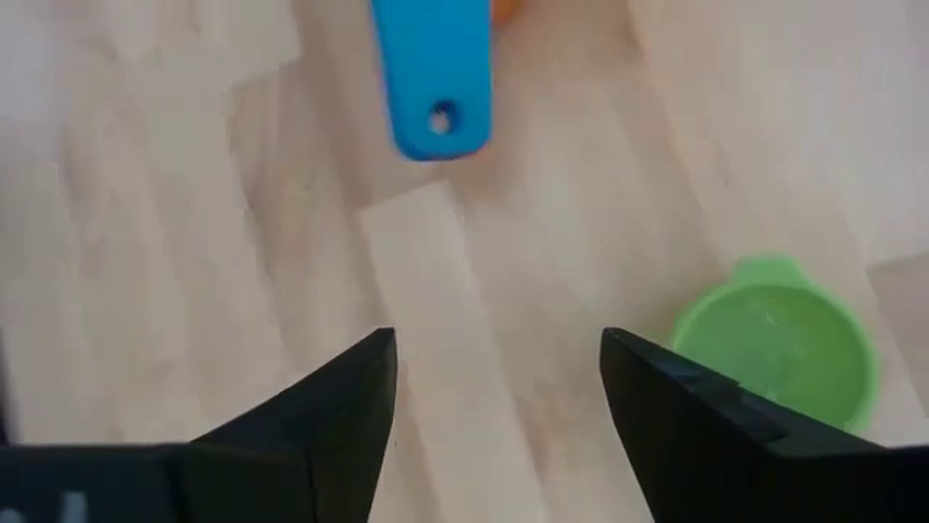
In gripper coordinates, the offset from the fingertips to the light blue handle @ (433, 87) is 1.9cm left, 5.6cm up and 6.0cm forward.
In gripper coordinates, the offset from the fingertips to the green cup @ (786, 349) is 9.6cm right, 2.3cm down and 3.7cm forward.
